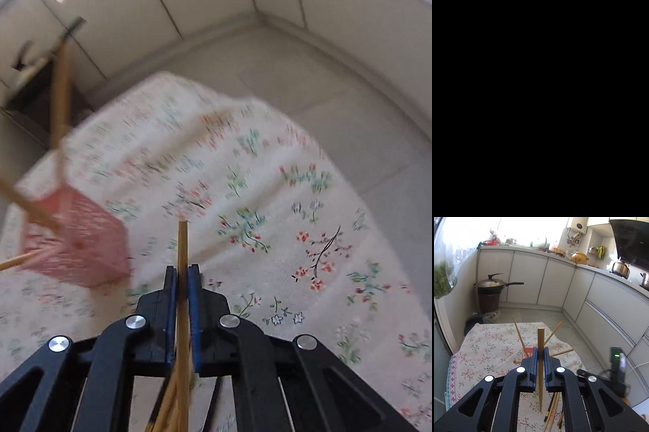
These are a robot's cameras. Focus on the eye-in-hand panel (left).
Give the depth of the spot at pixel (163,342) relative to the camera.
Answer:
6.7 centimeters
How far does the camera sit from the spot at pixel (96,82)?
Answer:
95.3 centimeters
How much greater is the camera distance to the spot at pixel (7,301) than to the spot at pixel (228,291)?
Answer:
7.8 centimeters
